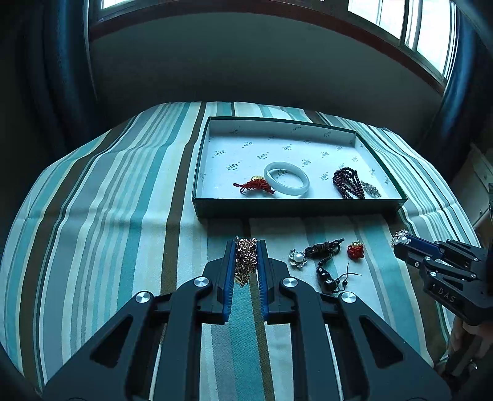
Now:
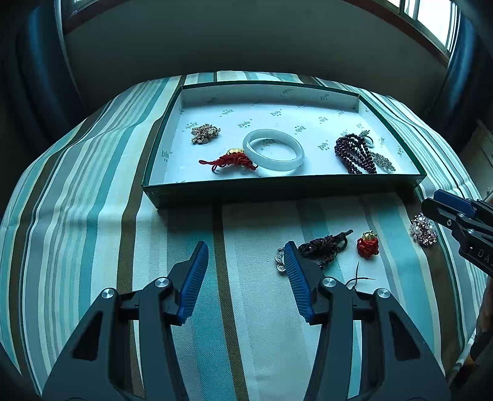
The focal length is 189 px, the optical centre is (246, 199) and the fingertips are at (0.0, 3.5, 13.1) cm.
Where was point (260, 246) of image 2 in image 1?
[277, 247]
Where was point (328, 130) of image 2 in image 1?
[328, 163]
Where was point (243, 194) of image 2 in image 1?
[266, 210]
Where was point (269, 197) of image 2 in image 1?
[283, 214]
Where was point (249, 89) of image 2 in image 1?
[265, 125]
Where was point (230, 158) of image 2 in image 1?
[255, 183]
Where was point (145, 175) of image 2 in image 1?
[194, 190]
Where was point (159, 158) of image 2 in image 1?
[199, 178]
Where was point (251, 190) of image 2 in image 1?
[270, 207]
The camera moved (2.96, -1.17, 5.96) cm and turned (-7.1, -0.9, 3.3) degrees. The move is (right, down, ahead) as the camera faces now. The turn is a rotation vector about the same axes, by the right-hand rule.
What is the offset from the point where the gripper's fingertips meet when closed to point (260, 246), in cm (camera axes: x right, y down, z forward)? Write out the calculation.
In image 1: (277, 247)
Lens distortion: small
Corrected for the turn = (277, 247) rotated by (7.1, 0.9, -3.3) degrees = (281, 221)
Parallax in y = 221 - 246 = -25 px
Pixels from centre = 221 - 199 = 22 px
Depth = (focal length * move down - pixels from centre * move ahead) / parallax = (189 * (-1.17) - 22 * 5.96) / (-25) = (-221.13 - 131.12) / (-25) = -352.25 / (-25) = 14.1 cm
Right of the camera = (x - centre x) * depth / focal length = (260 - 246) * 14.1 / 189 = 1.0 cm
Down from the camera = (y - centre y) * depth / focal length = (246 - 199) * 14.1 / 189 = 3.5 cm
Offset = (right, down, depth) - fingertips = (1.0, 3.5, 14.1) - (0.0, 3.5, 13.1) = (1.0, 0.0, 1.0) cm
Is that point where the fingertips would close? maybe
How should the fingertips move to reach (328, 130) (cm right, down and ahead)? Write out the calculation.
In image 1: (328, 163)
Lens distortion: too large to triangulate
Depth by eye: about 24.8 cm
Right of the camera: about 12.1 cm
Down from the camera: about -10.2 cm
Offset = (right, down, depth) - fingertips = (12.1, -10.2, 24.8) - (0.0, 3.5, 13.1) = (12.1, -13.7, 11.7) cm
Is that point where the fingertips would close? no
